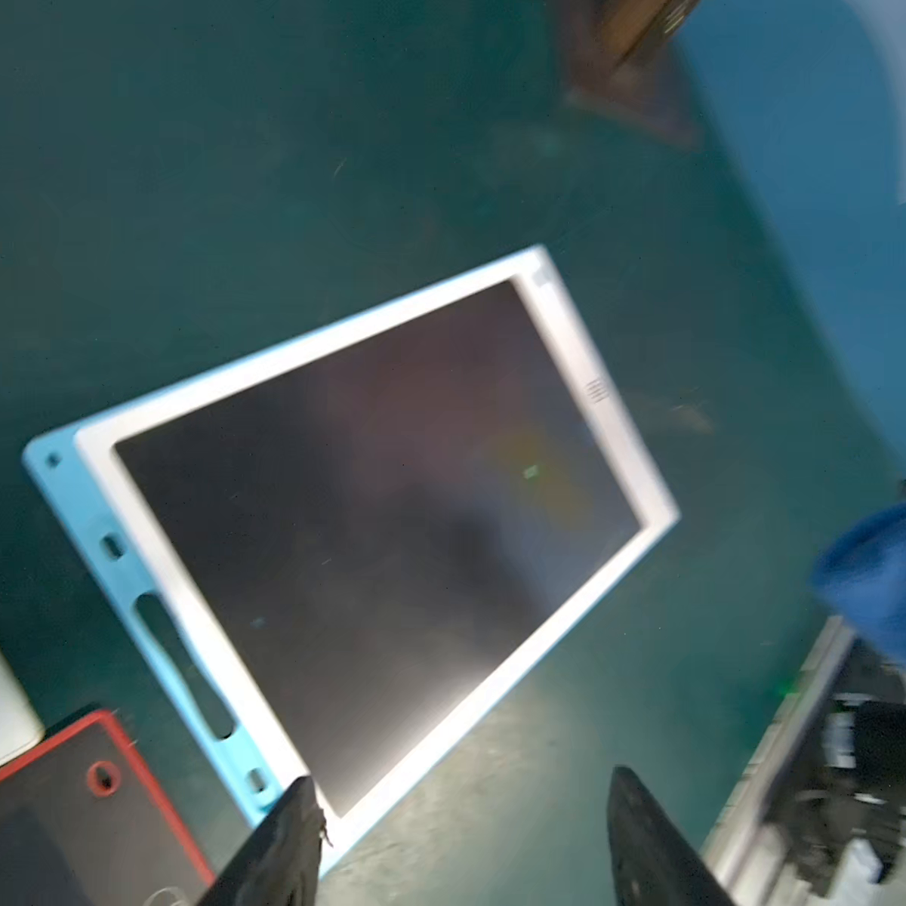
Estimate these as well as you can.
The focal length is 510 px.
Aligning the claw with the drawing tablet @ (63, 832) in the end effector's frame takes 13 cm left and 8 cm down.
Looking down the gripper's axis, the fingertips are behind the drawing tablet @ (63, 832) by 4 cm.
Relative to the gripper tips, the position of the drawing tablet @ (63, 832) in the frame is lower.
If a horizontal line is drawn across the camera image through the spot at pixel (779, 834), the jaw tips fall above it.
